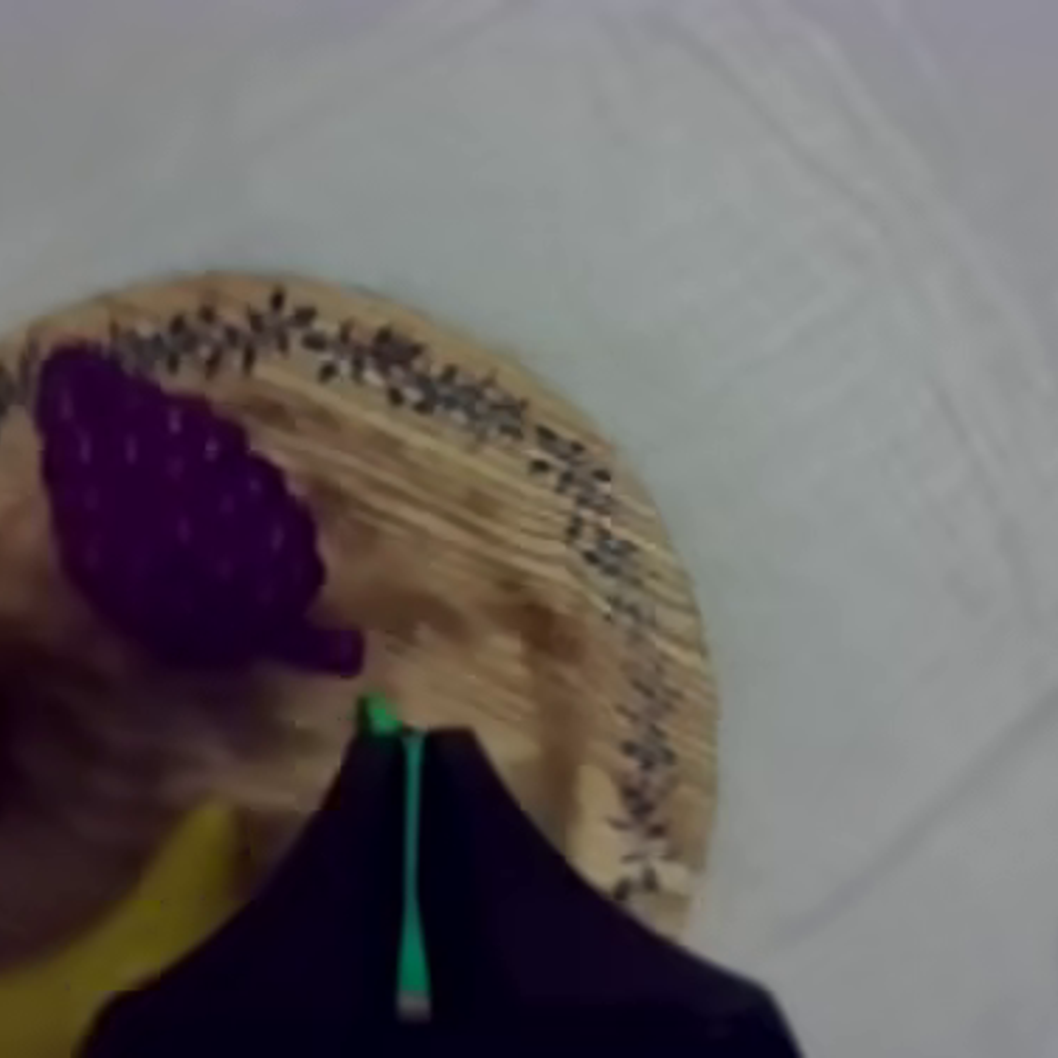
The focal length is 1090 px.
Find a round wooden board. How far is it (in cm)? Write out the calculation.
Location: (507, 581)
Endpoints: (224, 276), (248, 818)
Apparent size = √((248 − 224)² + (818 − 276)²) = 543 px
Physical size ≈ 18.2 cm
Distance = focal length × physical size / apparent size = 1090 × 18.2 / 543 = 36.5 cm
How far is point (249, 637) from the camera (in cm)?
31.6
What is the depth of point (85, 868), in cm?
34.3
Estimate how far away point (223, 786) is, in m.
0.352
